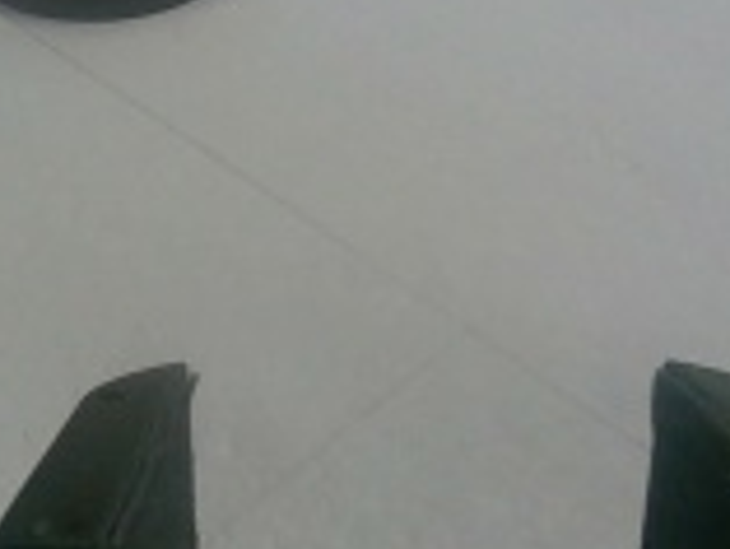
Query: So how far away from us is point (476, 6) in this picture in mm?
Result: 255
Query: What distance is point (444, 141) from the camera at in mm?
Result: 216
Query: Tell me how far into the scene point (616, 81) sits, measured from the camera. In mm, please.
Result: 235
